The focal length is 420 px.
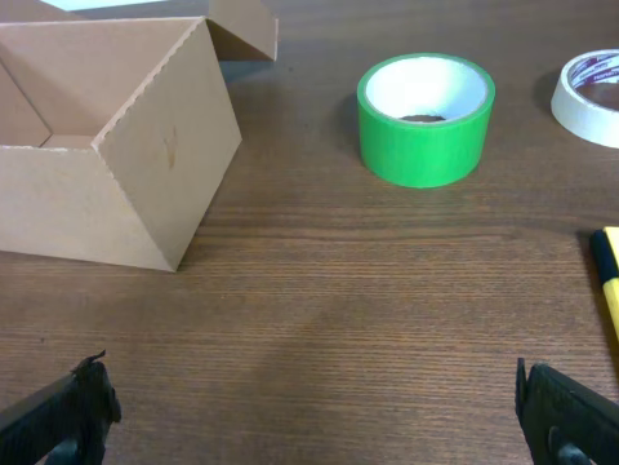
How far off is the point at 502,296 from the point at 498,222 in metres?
0.054

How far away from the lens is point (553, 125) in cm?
31.0

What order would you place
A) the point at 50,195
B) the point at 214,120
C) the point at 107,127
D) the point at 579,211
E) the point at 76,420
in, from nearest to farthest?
the point at 76,420, the point at 107,127, the point at 50,195, the point at 579,211, the point at 214,120

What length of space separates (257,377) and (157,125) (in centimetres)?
14.8

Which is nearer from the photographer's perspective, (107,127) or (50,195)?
(107,127)

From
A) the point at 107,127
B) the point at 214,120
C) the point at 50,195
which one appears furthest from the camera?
the point at 214,120

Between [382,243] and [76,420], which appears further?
[382,243]

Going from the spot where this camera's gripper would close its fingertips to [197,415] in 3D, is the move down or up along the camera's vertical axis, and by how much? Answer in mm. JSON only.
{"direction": "down", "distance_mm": 58}

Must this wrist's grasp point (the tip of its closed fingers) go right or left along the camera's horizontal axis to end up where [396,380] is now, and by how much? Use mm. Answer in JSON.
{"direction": "right", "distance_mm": 42}

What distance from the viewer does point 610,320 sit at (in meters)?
0.213

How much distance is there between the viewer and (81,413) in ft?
0.273

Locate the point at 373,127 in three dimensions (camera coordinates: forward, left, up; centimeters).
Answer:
(27.2, -4.2, 6.9)

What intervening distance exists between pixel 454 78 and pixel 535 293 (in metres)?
0.162

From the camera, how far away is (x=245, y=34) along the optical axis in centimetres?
32.4

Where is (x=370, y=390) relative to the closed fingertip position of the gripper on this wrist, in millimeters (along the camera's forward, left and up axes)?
(113, -29, -44)

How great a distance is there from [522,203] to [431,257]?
75mm

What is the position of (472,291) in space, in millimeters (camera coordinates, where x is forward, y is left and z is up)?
(234, -92, -33)

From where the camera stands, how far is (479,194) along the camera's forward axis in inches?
10.95

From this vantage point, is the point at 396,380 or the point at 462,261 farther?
the point at 462,261

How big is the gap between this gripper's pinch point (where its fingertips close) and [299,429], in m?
0.123

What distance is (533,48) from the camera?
379 mm

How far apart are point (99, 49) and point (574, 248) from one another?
35.1 cm

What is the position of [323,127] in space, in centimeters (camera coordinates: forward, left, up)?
(34.7, -1.1, 8.7)

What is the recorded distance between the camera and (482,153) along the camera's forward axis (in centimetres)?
30.3

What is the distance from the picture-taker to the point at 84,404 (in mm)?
84

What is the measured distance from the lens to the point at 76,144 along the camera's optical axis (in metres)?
0.379

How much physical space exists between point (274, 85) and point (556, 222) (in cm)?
26.9
